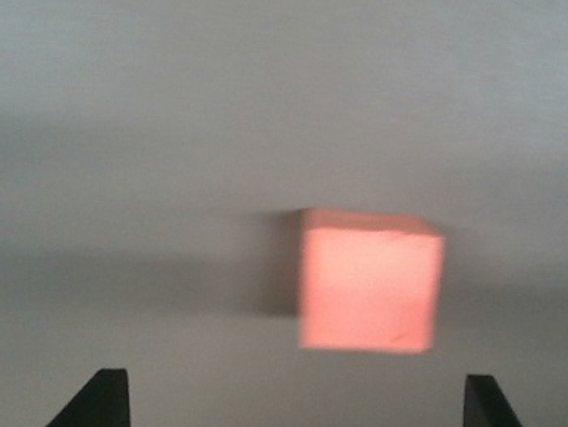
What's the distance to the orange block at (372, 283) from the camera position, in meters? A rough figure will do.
around 0.26 m
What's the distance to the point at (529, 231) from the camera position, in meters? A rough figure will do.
around 0.32 m
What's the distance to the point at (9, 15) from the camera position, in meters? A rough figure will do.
around 0.30 m
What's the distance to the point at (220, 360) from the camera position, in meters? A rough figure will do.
around 0.34 m
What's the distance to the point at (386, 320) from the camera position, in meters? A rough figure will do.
around 0.27 m
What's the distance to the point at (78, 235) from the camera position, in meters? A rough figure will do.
around 0.33 m
